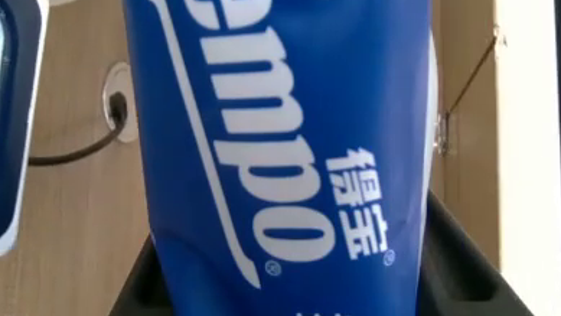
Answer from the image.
please estimate depth for the surface at (518, 142)
A. 22.7 cm
B. 15.5 cm
C. 10.6 cm
A
I'd like to know the distance between the surface at (529, 279) and the surface at (528, 215).
A. 2.8 cm
B. 6.2 cm
A
How far is the surface at (529, 49) from where the picture was taken?
A. 34.9 cm
B. 75.5 cm
C. 51.3 cm
D. 23.7 cm
D
What distance is the surface at (529, 279) from the camera at?
A. 33.2 cm
B. 21.3 cm
B
Which one is more in the foreground, the surface at (541, 145) or the surface at (134, 195)?
A. the surface at (541, 145)
B. the surface at (134, 195)
A
Where along the depth axis is the surface at (504, 2), counting from the camera?
A. 24.5 cm
B. 52.0 cm
C. 5.4 cm
D. 11.5 cm
A
Find the distance between the surface at (528, 215) and the camera.
A. 21.9 cm
B. 15.5 cm
A
Taking depth into account, what's the distance between the surface at (134, 195) and the surface at (529, 49)?
A. 54.4 cm
B. 25.5 cm
C. 5.6 cm
D. 11.9 cm
B
